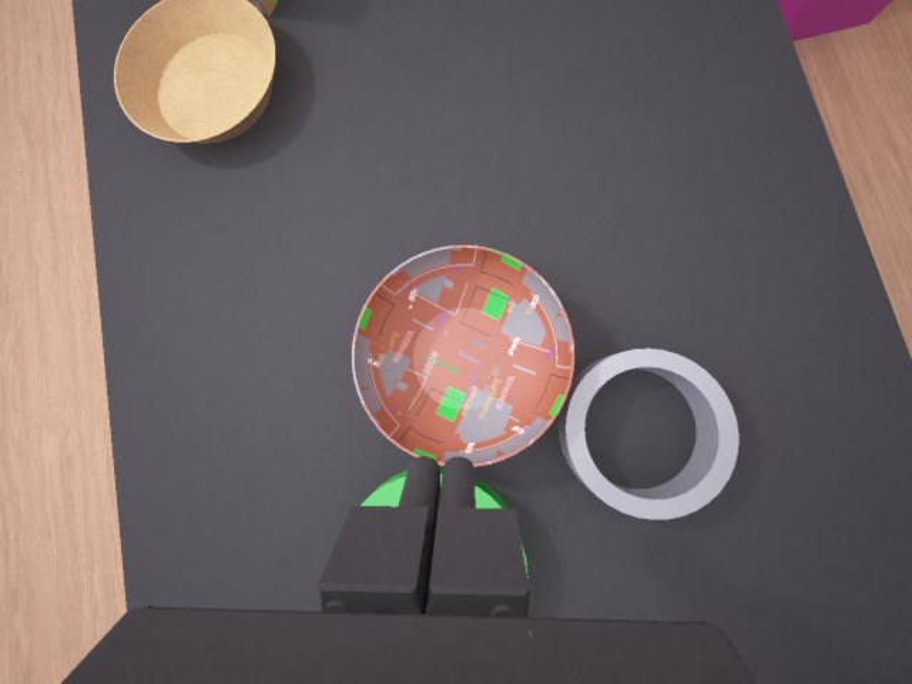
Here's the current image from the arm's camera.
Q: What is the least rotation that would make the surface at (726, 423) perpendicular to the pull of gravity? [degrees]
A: 1 deg
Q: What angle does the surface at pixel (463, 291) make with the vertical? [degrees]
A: 51 deg
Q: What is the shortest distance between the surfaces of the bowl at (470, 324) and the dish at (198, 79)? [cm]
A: 16cm
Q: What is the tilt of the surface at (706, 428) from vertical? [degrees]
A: 0 deg
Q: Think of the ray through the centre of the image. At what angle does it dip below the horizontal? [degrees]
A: 82 deg
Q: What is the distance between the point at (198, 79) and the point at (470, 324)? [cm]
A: 29cm
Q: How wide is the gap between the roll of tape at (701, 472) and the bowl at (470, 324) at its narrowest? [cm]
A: 1cm
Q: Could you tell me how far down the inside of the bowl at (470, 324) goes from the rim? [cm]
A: 4cm
